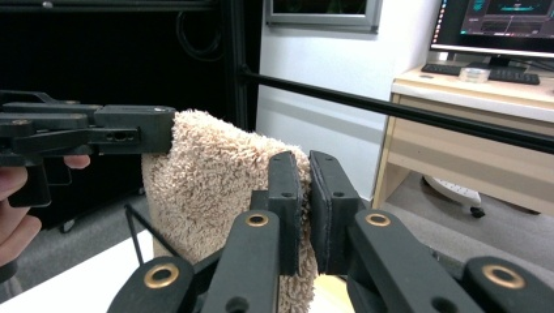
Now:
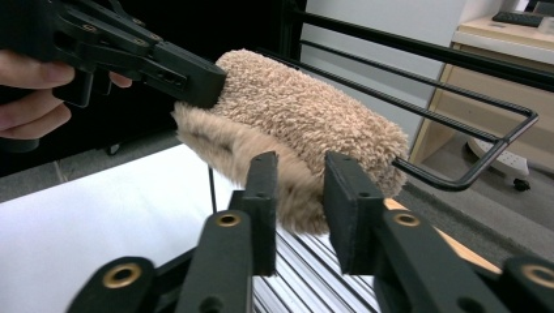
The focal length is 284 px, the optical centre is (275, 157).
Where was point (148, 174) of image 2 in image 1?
[95, 278]
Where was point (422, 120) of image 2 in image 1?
[379, 163]
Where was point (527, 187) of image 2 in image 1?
[482, 213]
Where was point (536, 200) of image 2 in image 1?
[492, 225]
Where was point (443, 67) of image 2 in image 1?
[388, 114]
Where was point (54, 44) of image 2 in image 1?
moved
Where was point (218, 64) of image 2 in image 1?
moved
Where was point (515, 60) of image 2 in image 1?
[446, 106]
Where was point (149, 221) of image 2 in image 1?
out of view
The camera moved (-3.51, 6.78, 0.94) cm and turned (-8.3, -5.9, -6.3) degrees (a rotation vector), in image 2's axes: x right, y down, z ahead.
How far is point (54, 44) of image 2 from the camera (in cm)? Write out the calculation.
Match in image 1: it moved, so can't triangulate
Depth ≈ 12.9 cm
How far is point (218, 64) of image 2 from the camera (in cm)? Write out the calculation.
Match in image 1: it moved, so can't triangulate
Depth ≈ 17.8 cm
